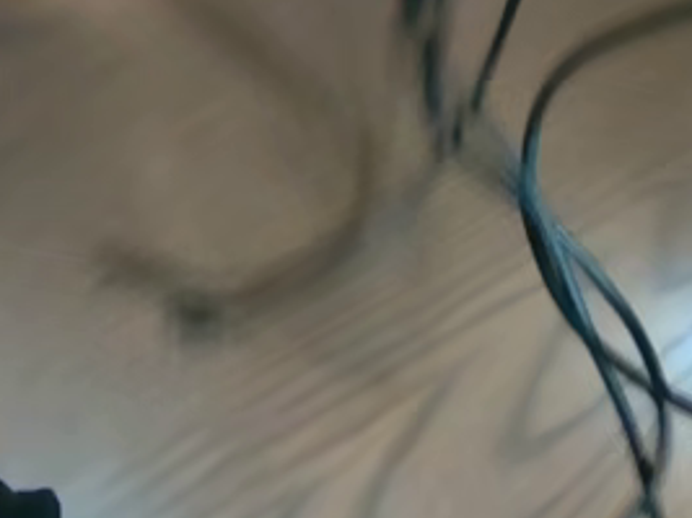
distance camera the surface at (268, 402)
about 30.6 cm

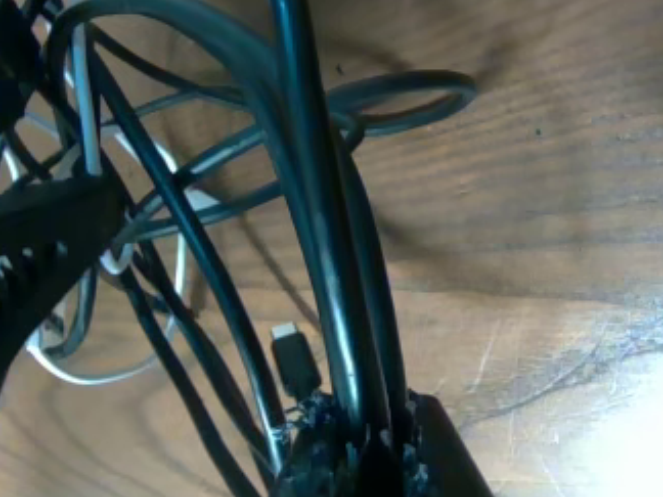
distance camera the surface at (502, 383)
about 19.4 cm

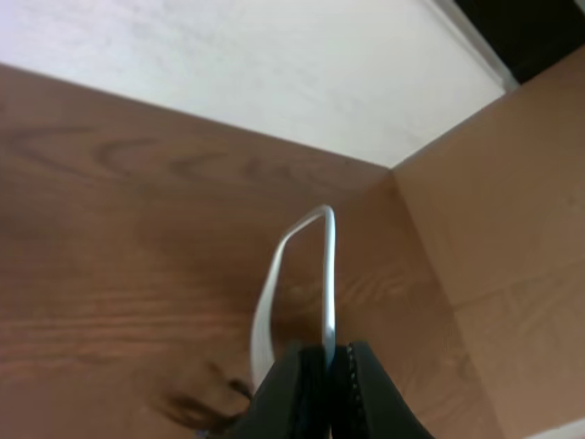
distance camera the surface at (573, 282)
about 78.7 cm

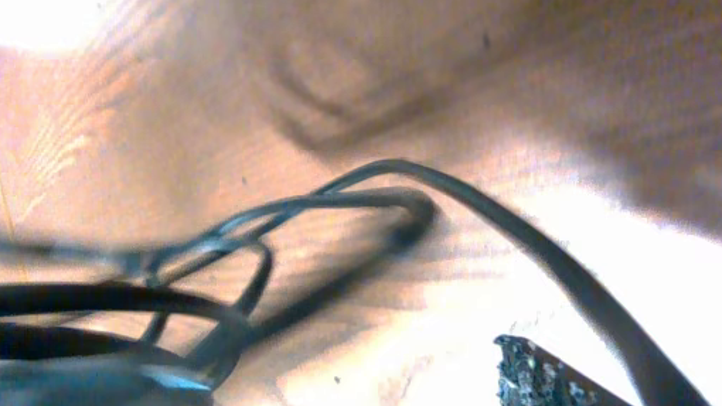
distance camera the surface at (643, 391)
about 13.4 cm

